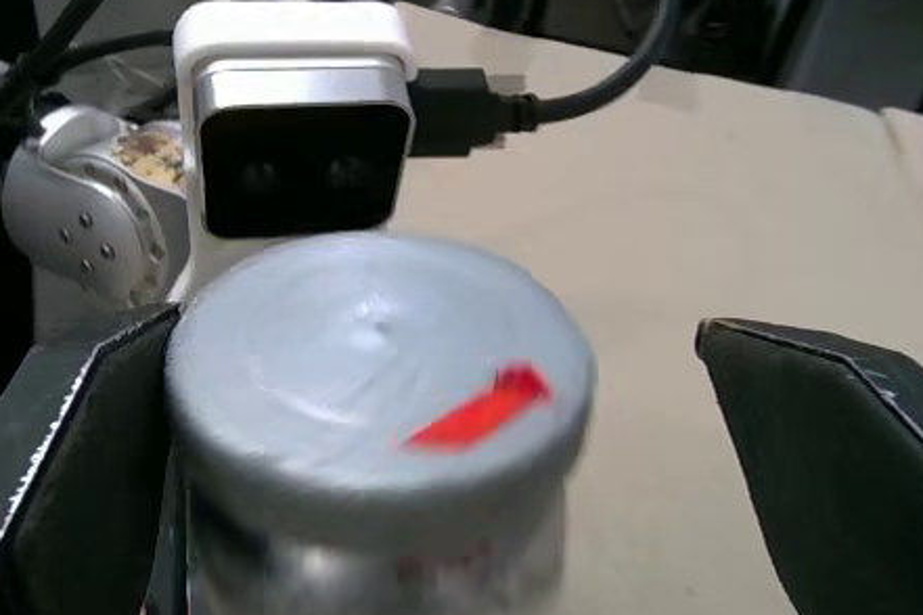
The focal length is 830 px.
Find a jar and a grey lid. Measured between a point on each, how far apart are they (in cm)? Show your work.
Jar: pixel (381, 392), depth ≈ 8.1 cm
Grey lid: pixel (335, 344), depth ≈ 8.7 cm
Offset in the image plane ≈ 0.6 cm
Depth offset = 8.7 - 8.1 = 0.6 cm
Total distance = √(offset in the image plane² + depth offset²) = √(0.6² + 0.6²) = 0.8 cm
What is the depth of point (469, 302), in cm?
9.4
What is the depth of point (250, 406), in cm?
7.8
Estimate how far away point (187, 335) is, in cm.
8.7
